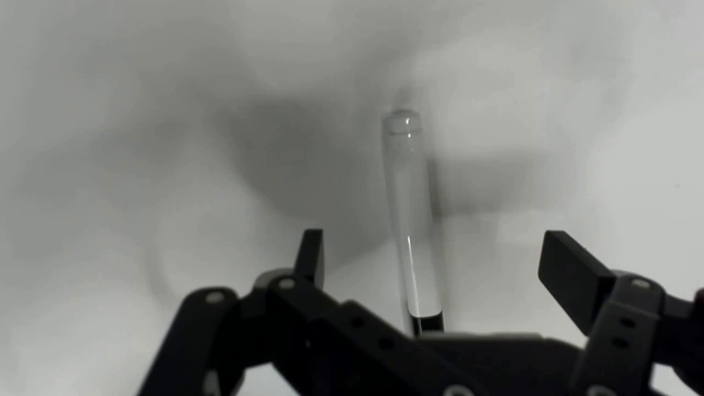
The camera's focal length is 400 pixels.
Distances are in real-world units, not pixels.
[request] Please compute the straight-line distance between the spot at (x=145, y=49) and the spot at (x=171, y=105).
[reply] About 2.7 cm.
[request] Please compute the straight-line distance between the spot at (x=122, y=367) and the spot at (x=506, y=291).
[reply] About 23.2 cm.
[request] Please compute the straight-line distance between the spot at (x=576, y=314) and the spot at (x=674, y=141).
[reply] About 13.5 cm.
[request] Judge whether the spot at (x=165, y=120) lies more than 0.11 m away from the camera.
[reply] yes
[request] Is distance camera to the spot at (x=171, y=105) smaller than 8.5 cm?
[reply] no
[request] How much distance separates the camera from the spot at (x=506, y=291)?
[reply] Estimated at 23.3 cm.
